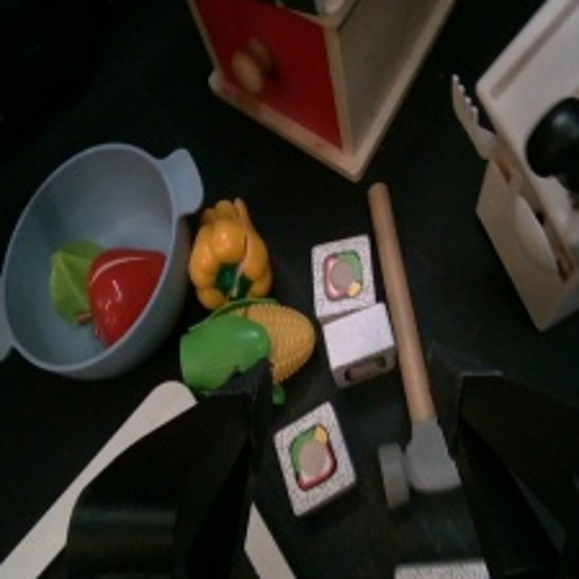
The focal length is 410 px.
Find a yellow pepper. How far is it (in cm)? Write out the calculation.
Location: (230, 261)
Opposite edges: (188, 263), (263, 242)
Apparent span = sqrt((263 - 188)^2 + (263 - 242)^2) = 78 px
Real span ≈ 4.7 cm
Depth = focal length * real span / apparent span = 410 * 4.7 / 78 = 24.7 cm
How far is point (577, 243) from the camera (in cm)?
15.4
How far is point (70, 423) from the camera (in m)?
0.281
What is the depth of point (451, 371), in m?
0.125
